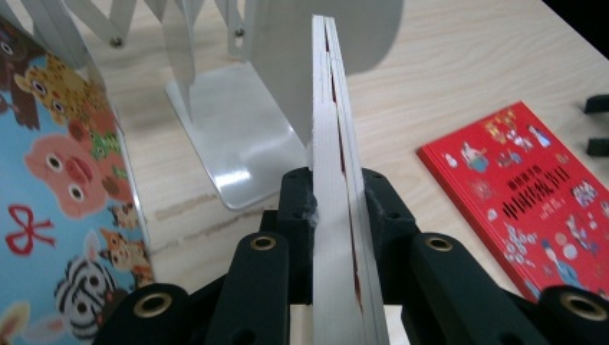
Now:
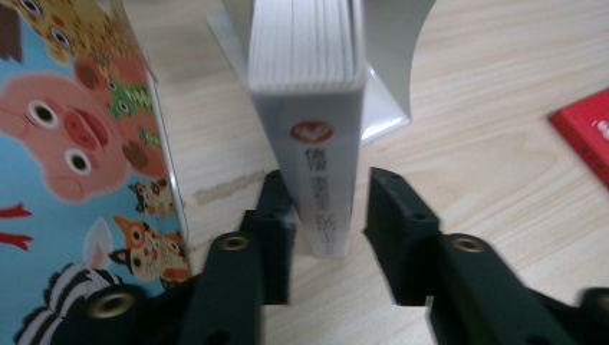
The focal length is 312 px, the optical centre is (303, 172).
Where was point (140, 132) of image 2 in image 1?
[113, 169]
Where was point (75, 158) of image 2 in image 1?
[74, 191]
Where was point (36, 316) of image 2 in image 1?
[62, 284]
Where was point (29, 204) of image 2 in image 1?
[53, 220]
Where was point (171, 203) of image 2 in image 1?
[136, 220]
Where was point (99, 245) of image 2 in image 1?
[92, 246]
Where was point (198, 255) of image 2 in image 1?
[158, 257]
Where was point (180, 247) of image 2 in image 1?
[143, 251]
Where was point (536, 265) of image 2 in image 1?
hidden
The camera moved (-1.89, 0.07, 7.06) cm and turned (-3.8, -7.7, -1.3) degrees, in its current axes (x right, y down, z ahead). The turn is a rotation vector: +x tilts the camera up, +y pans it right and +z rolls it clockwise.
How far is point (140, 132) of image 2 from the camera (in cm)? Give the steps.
Match in image 1: (113, 169)
Lens distortion: small
Without the rotation = (113, 169) rotated by (3.8, 7.7, 1.3) degrees = (166, 146)
Parallax in x = 166 - 140 = 26 px
Pixels from centre = 166 - 303 = -137 px
Depth = (focal length · move right - pixels from centre · move ahead) / parallax = (312 · (-1.89) - (-137) · 7.06) / 26 = (-589.68 - (-967.22)) / 26 = 377.54 / 26 = 14.5 cm
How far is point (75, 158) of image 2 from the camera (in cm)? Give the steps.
Match in image 1: (74, 191)
Lens distortion: small
Without the rotation = (74, 191) rotated by (3.8, 7.7, 1.3) degrees = (133, 165)
Parallax in x = 133 - 75 = 58 px
Pixels from centre = 133 - 303 = -170 px
Depth = (focal length · move right - pixels from centre · move ahead) / parallax = (312 · (-1.89) - (-170) · 7.06) / 58 = (-589.68 - (-1200.2)) / 58 = 610.52 / 58 = 10.5 cm
